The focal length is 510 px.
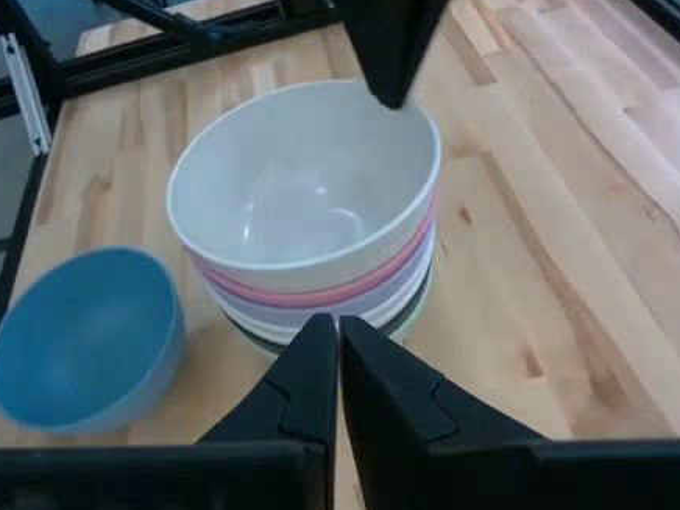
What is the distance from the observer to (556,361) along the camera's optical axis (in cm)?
36.8

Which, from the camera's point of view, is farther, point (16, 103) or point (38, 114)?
point (16, 103)

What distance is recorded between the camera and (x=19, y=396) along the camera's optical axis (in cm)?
35.1

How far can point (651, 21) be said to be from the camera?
1.874 feet

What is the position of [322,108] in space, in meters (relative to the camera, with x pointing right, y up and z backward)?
(-0.012, 0.090, -0.310)

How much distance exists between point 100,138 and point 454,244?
17.76 inches

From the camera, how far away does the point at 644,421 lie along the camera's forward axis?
33.7cm

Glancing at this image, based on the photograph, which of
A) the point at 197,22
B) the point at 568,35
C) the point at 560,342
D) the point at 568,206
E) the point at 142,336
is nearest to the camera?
the point at 560,342

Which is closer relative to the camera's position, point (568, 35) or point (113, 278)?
point (113, 278)

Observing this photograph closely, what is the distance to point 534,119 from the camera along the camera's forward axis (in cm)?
51.3

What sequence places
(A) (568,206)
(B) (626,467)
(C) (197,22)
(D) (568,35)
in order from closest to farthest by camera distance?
(B) (626,467) < (A) (568,206) < (D) (568,35) < (C) (197,22)

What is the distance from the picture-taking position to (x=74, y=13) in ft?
2.33

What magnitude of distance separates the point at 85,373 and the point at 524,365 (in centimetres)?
34.0

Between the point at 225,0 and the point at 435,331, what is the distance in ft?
2.01

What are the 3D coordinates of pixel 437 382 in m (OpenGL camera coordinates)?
(0.014, -0.019, -0.077)

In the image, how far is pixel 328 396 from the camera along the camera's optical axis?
7.0cm

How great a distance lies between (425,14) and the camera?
0.764ft

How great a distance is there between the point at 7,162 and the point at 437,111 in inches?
23.28

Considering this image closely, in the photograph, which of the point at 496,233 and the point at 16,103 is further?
the point at 16,103

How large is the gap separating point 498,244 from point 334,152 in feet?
0.60

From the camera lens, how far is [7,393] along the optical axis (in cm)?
34.0

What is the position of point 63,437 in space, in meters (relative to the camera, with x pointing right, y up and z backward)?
(-0.217, -0.143, -0.381)

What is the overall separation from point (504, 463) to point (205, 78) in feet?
2.24
